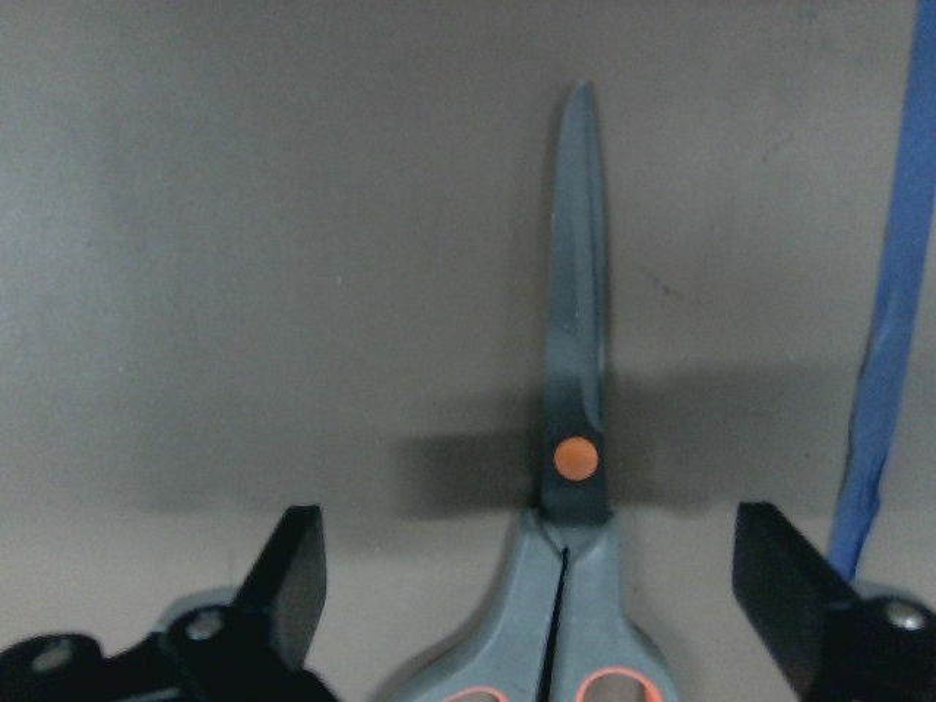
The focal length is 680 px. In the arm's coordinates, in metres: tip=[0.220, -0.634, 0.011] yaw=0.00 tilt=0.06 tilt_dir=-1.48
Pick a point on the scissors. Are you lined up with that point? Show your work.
Scissors: pixel (572, 366)
Going straight down, the gripper lands at: (528, 511)
Error right in the picture ≈ 0.010 m
Error up in the picture ≈ 0.035 m
Picture right, in the arm's axes = (cos(yaw), sin(yaw)) = (cos(0.00), sin(0.00)) = (1.000, 0.000)
Picture up, in the arm's axes = (-sin(yaw), cos(yaw)) = (0.000, 1.000)
Move = error right · picture right + error up · picture up = 0.010 · (1.000, 0.000) + 0.035 · (0.000, 1.000) = (0.010, 0.035) m
Target = tip + move = (0.220, -0.634) + (0.010, 0.035) = (0.230, -0.599) m
Length of the move = √(0.010² + 0.035²) = 0.036 m
Lined up (within 0.02 m)? 0.036 ≥ 0.02, so no
